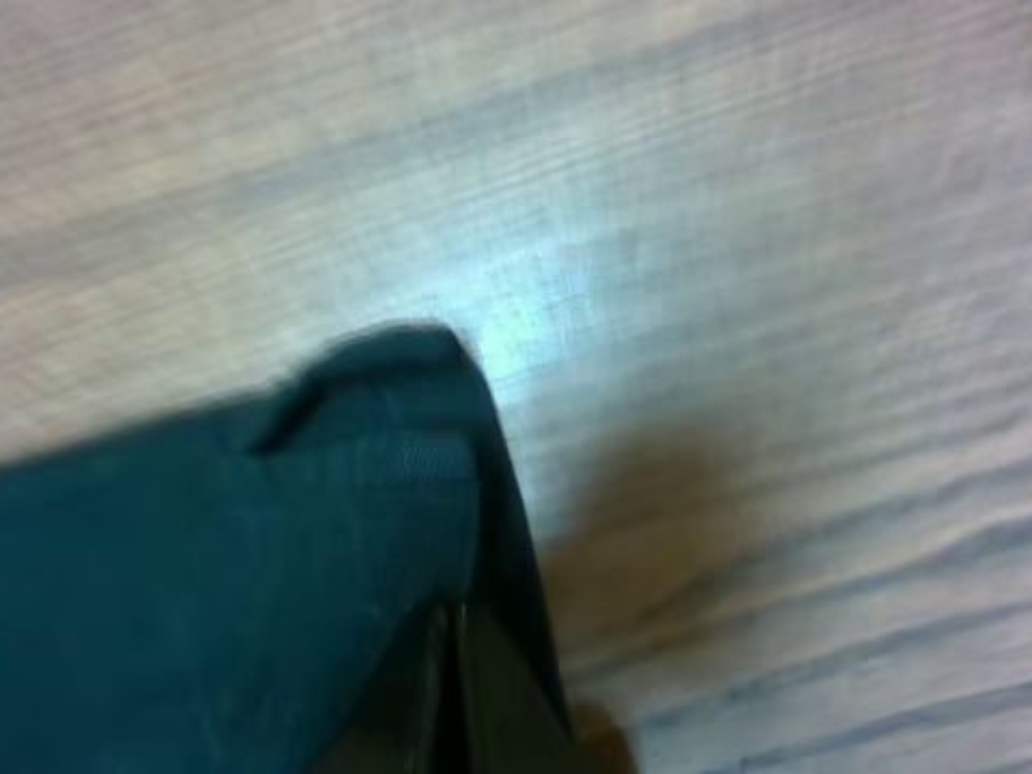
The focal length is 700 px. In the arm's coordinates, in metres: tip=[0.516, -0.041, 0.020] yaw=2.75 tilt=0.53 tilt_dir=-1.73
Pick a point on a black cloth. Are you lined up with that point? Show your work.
Black cloth: pixel (115, 609)
Spot straight below the gripper: (469, 598)
Error right in the picture ≈ -0.068 m
Error up in the picture ≈ -0.004 m
Picture right, in the arm's axes = (cos(yaw), sin(yaw)) = (cos(2.75), sin(2.75)) = (-0.924, 0.382)
Picture up, in the arm's axes = (-sin(yaw), cos(yaw)) = (-0.382, -0.924)
Move = error right × picture right + error up × picture up = -0.068 × (-0.924, 0.382) + (-0.004) × (-0.382, -0.924) = (0.064, -0.022) m
New position = tip + move = (0.516, -0.041) + (0.064, -0.022) = (0.580, -0.063) m
Distance to move = √(0.064² + (-0.022)²) = 0.068 m
Lined up (within 0.02 m)? 0.068 ≥ 0.02, so no
